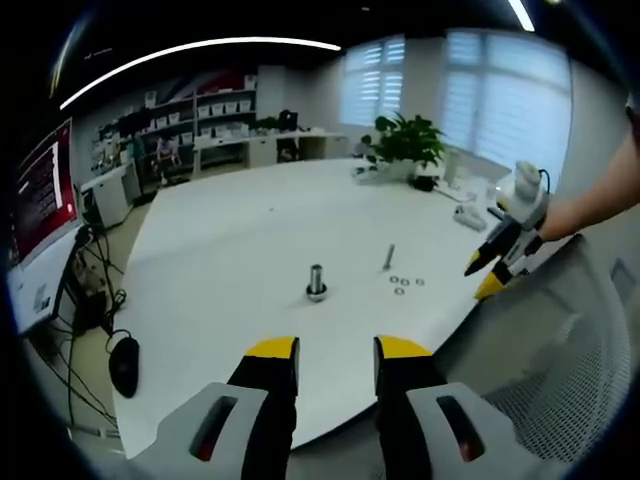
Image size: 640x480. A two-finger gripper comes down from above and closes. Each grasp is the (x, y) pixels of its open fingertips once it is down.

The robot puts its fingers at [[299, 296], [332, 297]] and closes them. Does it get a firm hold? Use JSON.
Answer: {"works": false, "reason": "misses"}

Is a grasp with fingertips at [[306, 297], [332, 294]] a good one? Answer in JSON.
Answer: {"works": false, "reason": "misses"}

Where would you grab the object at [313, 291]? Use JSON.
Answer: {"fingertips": [[303, 282], [329, 281]]}

